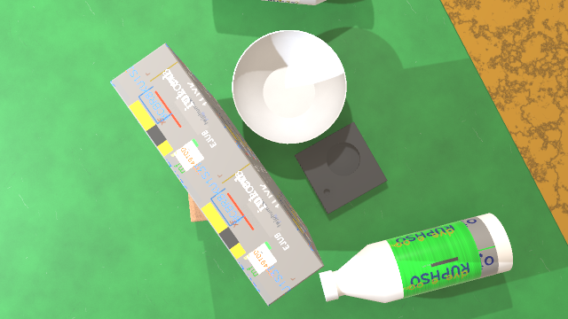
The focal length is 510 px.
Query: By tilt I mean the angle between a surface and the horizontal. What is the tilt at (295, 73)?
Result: 0 deg
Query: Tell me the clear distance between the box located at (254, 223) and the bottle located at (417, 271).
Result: 4.4 centimetres
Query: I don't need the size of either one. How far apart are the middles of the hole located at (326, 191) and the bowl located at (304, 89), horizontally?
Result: 11.8 centimetres
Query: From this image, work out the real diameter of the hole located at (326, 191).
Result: 0.7 centimetres
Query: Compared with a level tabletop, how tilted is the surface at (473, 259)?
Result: 7 deg
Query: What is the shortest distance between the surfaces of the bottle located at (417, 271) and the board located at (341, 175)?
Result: 4.9 centimetres
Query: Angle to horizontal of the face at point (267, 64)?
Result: 41 deg
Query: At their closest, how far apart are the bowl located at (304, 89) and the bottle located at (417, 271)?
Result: 12.6 centimetres
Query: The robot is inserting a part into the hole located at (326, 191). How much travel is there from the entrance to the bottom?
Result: 0.3 centimetres
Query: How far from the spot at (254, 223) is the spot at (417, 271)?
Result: 24.7 centimetres
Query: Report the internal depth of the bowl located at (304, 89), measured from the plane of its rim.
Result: 3.5 centimetres
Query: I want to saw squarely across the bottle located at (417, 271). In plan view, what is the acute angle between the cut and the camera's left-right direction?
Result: 75 deg
